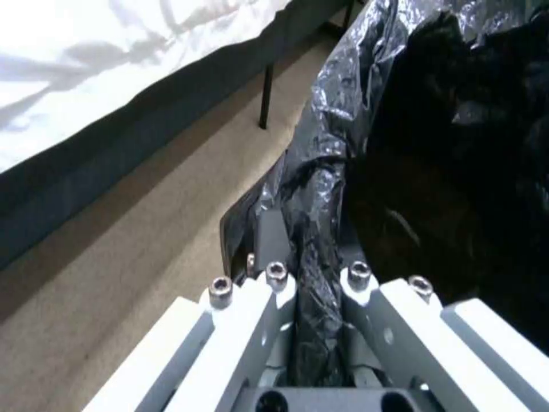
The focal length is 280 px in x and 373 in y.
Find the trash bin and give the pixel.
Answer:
(446,172)

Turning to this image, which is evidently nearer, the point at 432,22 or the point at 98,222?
the point at 432,22

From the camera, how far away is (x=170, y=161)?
743mm

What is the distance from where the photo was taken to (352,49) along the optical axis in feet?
0.439

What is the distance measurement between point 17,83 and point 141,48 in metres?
0.118

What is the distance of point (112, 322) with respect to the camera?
0.481 metres

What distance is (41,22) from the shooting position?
0.207 m

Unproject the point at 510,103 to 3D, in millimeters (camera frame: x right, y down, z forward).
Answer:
(145, -47, 170)

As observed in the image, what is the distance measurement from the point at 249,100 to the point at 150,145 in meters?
0.624

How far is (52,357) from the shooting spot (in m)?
0.434

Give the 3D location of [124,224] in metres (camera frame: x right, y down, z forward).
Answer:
(-0.321, 0.030, 0.601)

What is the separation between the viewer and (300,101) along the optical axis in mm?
1075

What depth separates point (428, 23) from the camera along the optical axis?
14.4 centimetres

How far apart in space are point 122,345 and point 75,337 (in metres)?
0.075

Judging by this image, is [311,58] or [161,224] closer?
[161,224]

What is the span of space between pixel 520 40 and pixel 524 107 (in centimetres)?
3.3

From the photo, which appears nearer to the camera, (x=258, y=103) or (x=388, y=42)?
(x=388, y=42)

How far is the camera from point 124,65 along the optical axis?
292 millimetres
